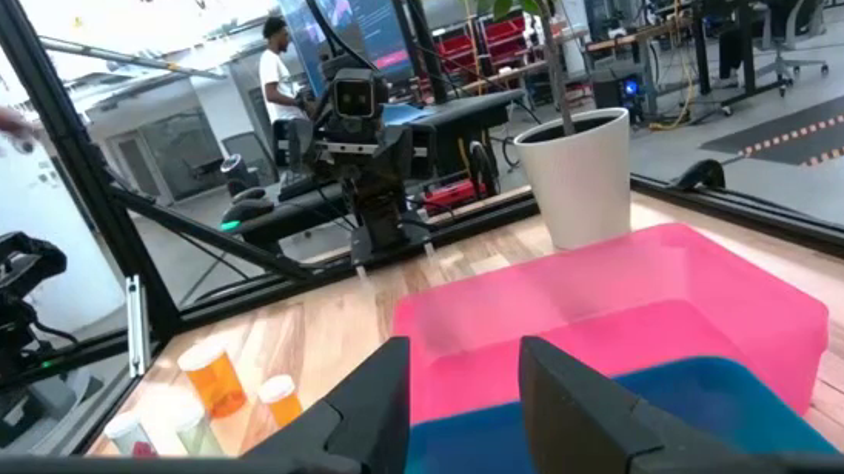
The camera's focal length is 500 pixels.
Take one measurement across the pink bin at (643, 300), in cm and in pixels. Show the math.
Physical size ≈ 30.9 cm
Opposite edges: (394, 328), (827, 316)
Size in the image = √((827 − 394)² + (328 − 316)²) = 433 px
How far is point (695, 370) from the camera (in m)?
0.268
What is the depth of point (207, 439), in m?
0.405
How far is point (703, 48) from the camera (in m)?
4.611
